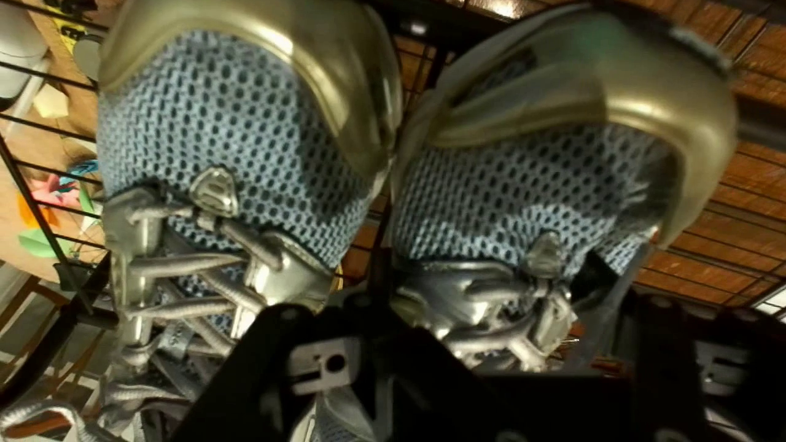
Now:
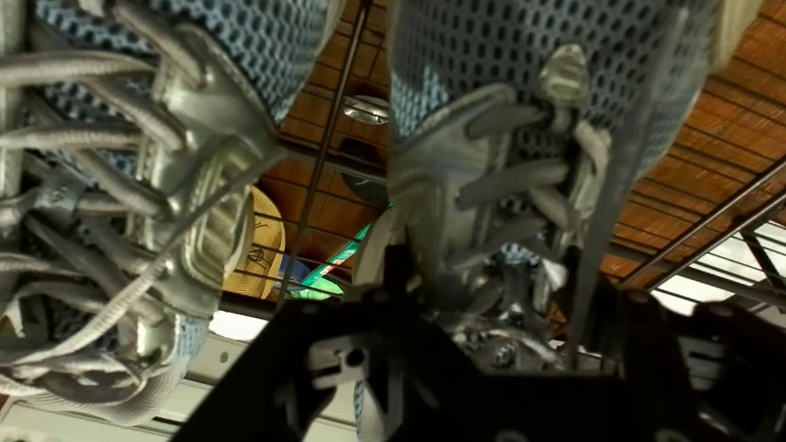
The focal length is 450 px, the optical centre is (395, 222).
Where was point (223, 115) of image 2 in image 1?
[294, 282]
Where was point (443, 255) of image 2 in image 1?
hidden
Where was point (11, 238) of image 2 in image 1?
[142, 372]
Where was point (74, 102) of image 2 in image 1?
[190, 282]
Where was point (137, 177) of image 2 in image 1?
[232, 335]
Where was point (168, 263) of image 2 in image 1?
hidden
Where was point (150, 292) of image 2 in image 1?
hidden
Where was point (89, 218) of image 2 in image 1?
[195, 356]
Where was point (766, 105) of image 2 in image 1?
out of view
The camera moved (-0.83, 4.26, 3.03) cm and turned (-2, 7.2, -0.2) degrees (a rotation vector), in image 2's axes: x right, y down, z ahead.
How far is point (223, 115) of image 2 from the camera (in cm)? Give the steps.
Match in image 1: (294, 282)
Lens distortion: small
With the camera's turn undone = (294, 282) rotated by (2, -7.2, 0.2) degrees = (233, 268)
Shift in y = 268 - 115 = 153 px
Pixels from centre = 268 - 222 = 46 px
Depth = (focal length * move down - pixels from centre * move ahead) / shift = (450 * 4.26 - 46 * 3.03) / 153 = (1917 - 139.38) / 153 = 1777.62 / 153 = 11.6 cm
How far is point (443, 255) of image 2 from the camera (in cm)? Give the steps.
Match in image 1: hidden, so can't triangulate
Estimated depth: about 13.6 cm
